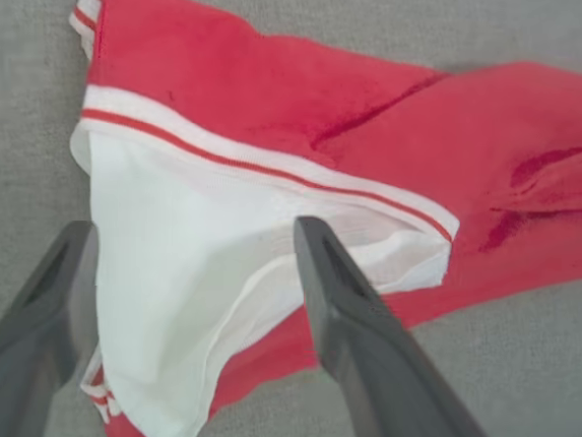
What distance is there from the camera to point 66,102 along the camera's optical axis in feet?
0.652

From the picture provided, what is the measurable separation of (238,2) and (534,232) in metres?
0.198

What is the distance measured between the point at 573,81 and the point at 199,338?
264 mm

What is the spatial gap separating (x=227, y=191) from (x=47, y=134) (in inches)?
3.18

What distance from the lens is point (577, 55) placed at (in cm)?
32.9

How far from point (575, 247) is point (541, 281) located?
2.8 centimetres

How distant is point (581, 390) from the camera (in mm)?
329

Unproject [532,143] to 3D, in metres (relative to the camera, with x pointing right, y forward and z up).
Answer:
(0.127, 0.287, 0.041)

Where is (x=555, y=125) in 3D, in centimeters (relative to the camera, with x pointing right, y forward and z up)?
(14.3, 29.3, 5.2)

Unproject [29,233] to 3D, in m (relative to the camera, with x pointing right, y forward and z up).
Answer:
(-0.106, 0.191, -0.007)

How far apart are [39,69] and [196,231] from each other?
99mm

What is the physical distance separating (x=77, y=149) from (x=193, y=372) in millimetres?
98

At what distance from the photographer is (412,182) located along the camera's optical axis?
241 millimetres

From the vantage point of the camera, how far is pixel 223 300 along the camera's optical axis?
0.628 ft

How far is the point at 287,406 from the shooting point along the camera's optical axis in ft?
0.795

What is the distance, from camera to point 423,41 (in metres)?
0.277

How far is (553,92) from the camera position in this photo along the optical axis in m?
0.295

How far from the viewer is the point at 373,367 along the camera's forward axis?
0.075 meters
